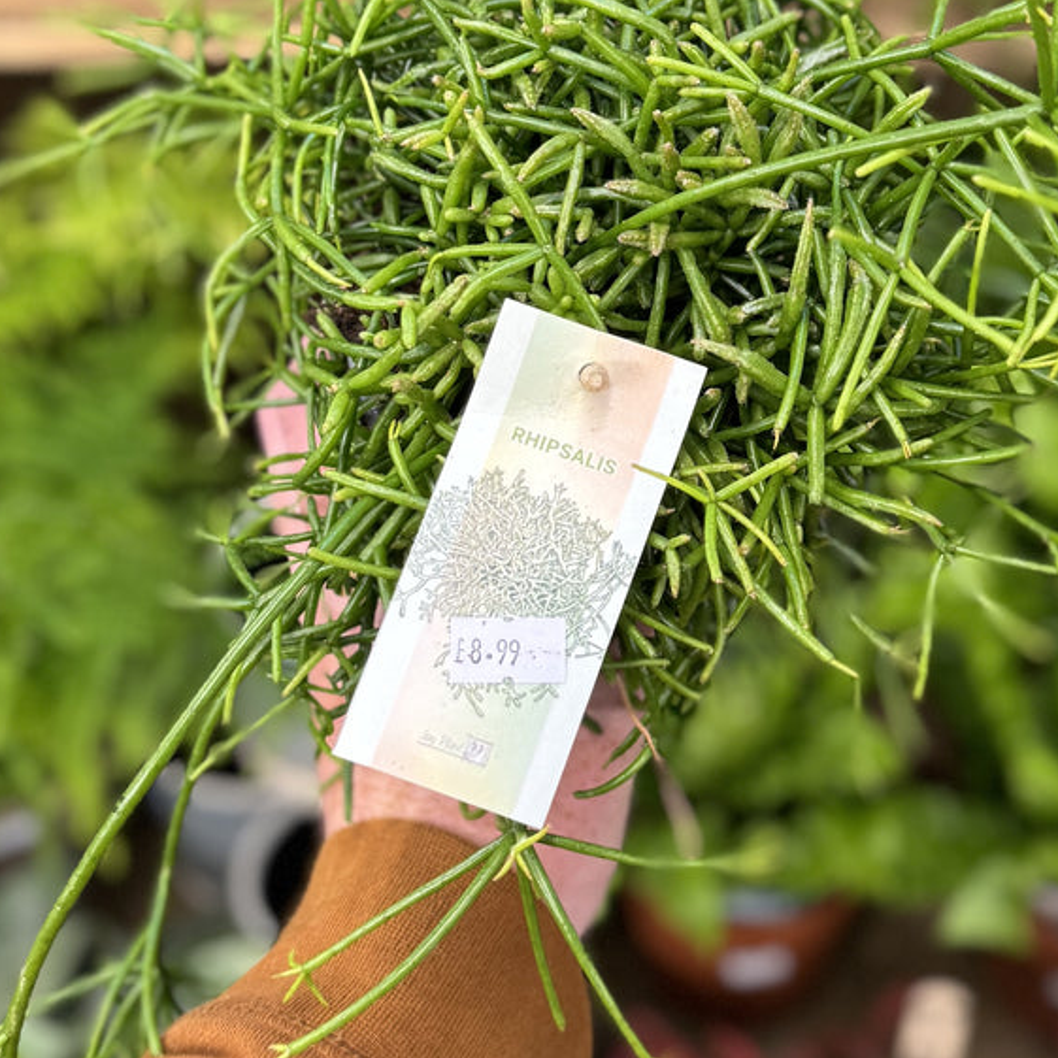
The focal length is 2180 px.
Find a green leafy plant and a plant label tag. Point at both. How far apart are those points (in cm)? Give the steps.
Green leafy plant: pixel (668, 234), depth ≈ 50.7 cm
Plant label tag: pixel (519, 561), depth ≈ 50.0 cm
Difference across the image ≈ 8.3 cm
Depth difference = 50.7 − 50.0 = 0.7 cm
Total distance = √(difference across the image² + depth difference²) = √(8.3² + 0.7²) = 8.3 cm
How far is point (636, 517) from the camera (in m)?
0.502
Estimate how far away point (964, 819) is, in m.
1.040
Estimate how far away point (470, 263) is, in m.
0.509
